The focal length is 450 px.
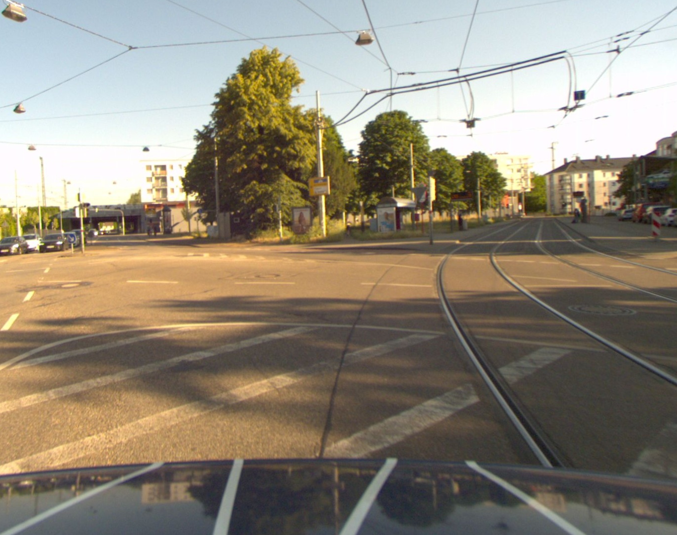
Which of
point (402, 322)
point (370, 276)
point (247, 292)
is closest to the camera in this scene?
point (402, 322)

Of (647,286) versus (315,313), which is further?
(647,286)

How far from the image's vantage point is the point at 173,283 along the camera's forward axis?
38.2 feet

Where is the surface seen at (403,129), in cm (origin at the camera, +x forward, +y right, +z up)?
(5049, 639, 1489)

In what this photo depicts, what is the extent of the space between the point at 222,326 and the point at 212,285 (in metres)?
4.54

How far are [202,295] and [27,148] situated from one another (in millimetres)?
29711

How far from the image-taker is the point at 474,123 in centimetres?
1888

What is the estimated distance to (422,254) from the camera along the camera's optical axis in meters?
19.9

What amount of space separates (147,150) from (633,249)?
104 ft

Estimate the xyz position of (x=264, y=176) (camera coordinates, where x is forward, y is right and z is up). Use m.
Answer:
(37.33, -6.39, 7.66)

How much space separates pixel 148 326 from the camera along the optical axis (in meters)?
7.01

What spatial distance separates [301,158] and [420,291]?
2635 centimetres

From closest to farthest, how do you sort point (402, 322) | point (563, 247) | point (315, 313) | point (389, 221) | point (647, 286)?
point (402, 322), point (315, 313), point (647, 286), point (563, 247), point (389, 221)

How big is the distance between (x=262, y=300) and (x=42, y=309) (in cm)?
464

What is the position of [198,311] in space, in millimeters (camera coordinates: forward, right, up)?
(8210, -2664, -838)

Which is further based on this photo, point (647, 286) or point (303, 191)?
point (303, 191)

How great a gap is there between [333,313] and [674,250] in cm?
1581

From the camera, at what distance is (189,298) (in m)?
9.59

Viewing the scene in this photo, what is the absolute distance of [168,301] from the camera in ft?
30.3

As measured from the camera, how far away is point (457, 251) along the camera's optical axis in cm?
2151

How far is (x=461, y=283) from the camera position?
466 inches

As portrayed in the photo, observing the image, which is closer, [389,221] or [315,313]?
[315,313]

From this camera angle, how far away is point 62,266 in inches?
657
